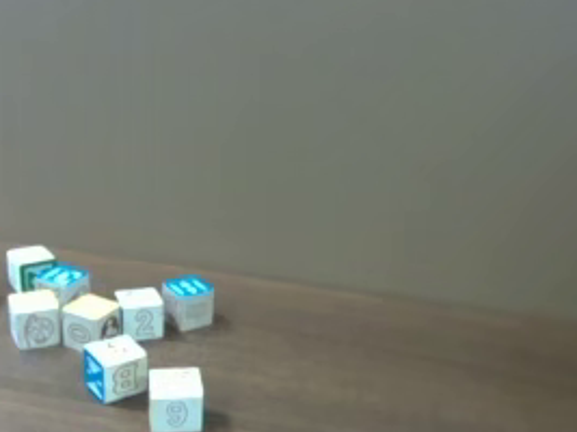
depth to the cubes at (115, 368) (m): 0.430
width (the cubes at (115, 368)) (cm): 4.0
